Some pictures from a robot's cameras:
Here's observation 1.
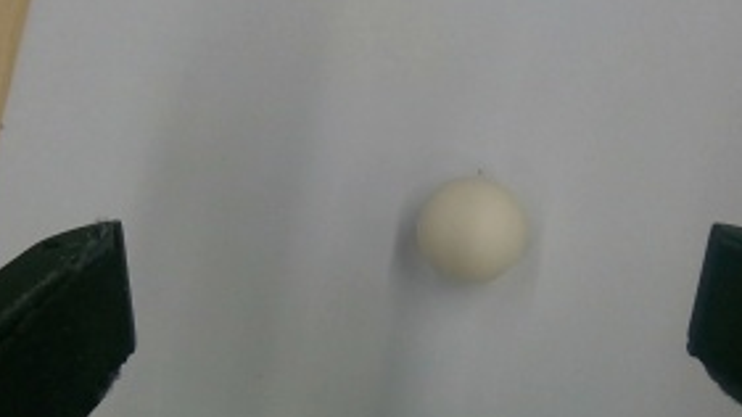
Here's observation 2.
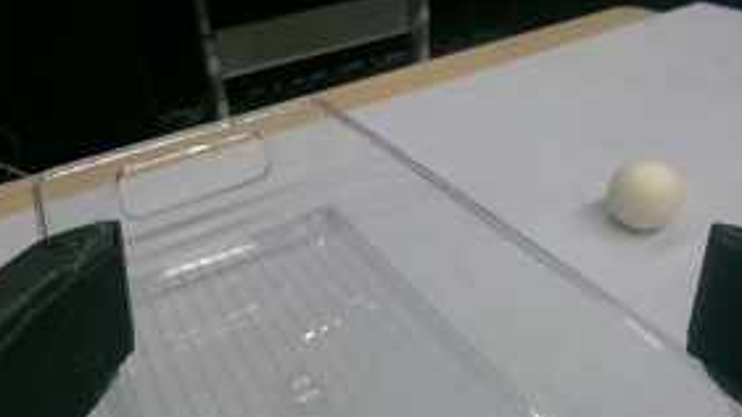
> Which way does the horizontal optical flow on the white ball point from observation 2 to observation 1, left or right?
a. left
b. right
a.
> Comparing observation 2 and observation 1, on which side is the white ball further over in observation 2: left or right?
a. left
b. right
b.
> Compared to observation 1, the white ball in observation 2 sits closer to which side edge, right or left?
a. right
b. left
a.
